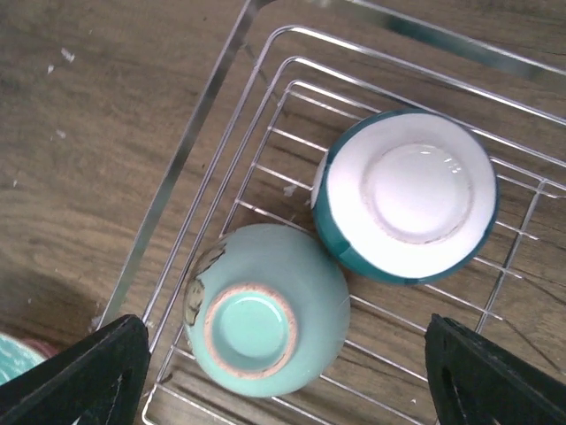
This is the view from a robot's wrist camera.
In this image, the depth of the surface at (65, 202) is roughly 12 inches.
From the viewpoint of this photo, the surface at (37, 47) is 12 inches away.
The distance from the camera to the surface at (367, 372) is 11 inches.
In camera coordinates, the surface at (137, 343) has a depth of 3 inches.
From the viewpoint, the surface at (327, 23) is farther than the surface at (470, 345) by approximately 8 inches.
